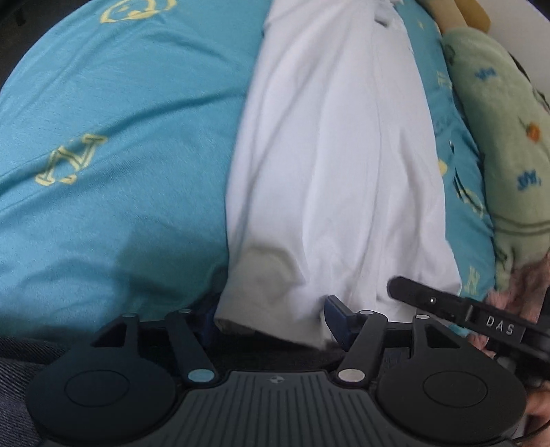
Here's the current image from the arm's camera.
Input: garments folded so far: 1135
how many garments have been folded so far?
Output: 1135 garments have been folded so far.
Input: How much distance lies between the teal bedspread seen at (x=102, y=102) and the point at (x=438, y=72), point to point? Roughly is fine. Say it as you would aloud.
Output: five hundred seventy-four millimetres
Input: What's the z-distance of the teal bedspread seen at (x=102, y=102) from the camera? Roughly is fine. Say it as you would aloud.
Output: one hundred twenty-nine millimetres
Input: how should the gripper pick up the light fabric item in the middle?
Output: pinch gently, don't snag it
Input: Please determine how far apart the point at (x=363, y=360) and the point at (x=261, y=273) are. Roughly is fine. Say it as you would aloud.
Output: eighty-five millimetres
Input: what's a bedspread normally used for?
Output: It covers a bed to keep it neat and add warmth.
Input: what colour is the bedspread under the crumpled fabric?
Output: teal blue with gold motifs
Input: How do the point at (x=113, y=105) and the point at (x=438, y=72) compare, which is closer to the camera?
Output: the point at (x=113, y=105)
